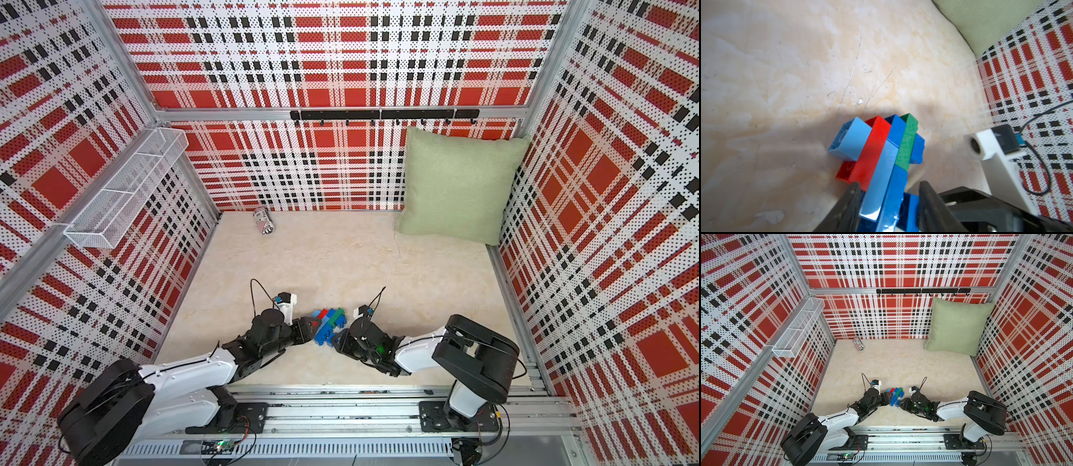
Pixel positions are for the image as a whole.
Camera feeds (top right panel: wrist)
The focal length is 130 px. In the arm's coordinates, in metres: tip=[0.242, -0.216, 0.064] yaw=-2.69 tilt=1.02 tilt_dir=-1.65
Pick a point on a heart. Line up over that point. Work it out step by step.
Heart: pixel (882, 152)
Where the gripper would land: (871, 185)
Error right in the image: about 0.010 m
Error up in the image: about 0.026 m
Image right, in the arm's axes = (cos(yaw), sin(yaw)) = (cos(-2.69), sin(-2.69)) = (-0.900, -0.436)
Image up, in the arm's axes = (-sin(yaw), cos(yaw)) = (0.436, -0.900)
Move = error right * image right + error up * image up = 0.010 * (-0.900, -0.436) + 0.026 * (0.436, -0.900) = (0.002, -0.028) m
Goal = tip + move = (0.242, -0.216) + (0.002, -0.028) = (0.244, -0.244) m
Length of the move = sqrt(0.002^2 + (-0.028)^2) = 0.028 m
Already lined up (within 0.02 m)? 0.028 >= 0.02, so no
